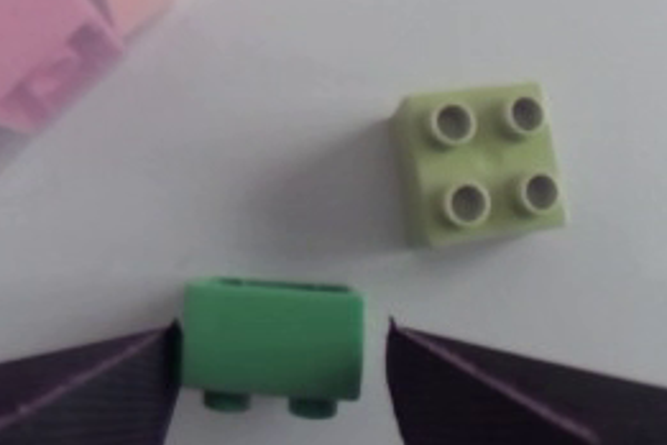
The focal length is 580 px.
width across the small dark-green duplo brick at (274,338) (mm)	21
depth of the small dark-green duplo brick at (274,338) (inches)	3.8
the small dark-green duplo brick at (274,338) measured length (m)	0.031
